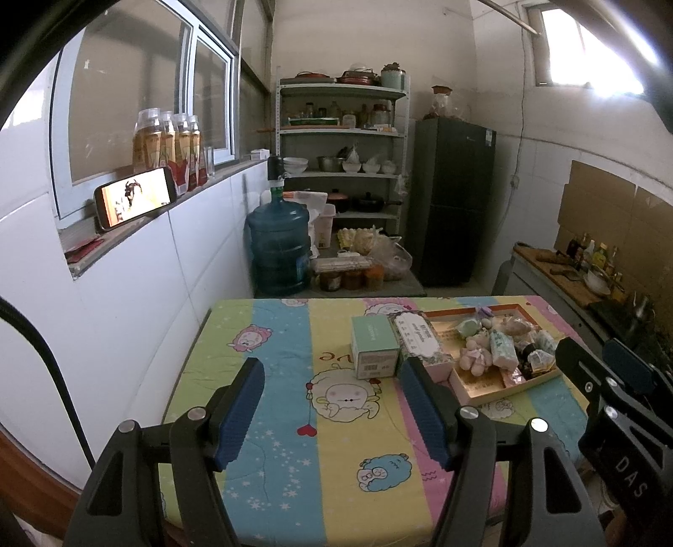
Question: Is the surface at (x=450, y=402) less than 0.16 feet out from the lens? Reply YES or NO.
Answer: NO.

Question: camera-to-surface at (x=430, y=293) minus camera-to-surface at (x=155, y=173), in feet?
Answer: About 6 feet.

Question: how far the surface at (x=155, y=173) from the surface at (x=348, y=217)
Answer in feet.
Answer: About 6 feet.

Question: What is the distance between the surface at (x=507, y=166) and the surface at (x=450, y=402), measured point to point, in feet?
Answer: About 8 feet.

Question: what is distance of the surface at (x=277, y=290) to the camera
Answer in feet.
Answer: About 4 feet.

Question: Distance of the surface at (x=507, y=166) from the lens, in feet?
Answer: About 5 feet.

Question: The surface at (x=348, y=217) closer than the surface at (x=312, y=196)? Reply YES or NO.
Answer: NO.

